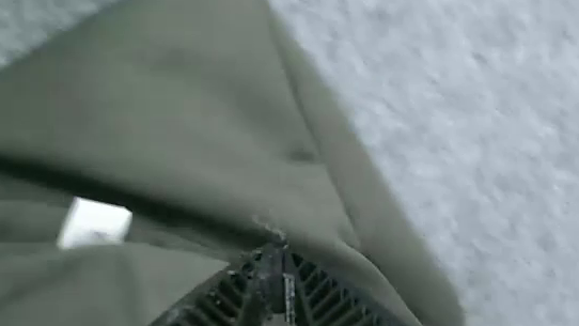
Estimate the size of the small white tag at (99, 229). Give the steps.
Actual size ≈ 1.9 cm
Edge pixels: (64, 221), (126, 235)
Apparent size = √((126 − 64)² + (235 − 221)²) = 64 px
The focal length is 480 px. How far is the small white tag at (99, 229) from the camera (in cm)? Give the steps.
Distance from the camera = focal length × actual size / apparent size = 480 × 1.9 / 64 = 14.2 cm
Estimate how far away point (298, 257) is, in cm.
12.9
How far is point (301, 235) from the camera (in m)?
0.159
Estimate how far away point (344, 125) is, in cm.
17.8
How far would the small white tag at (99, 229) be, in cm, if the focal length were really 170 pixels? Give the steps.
Distance from the camera = focal length × actual size / apparent size = 170 × 1.9 / 64 = 5.0 cm
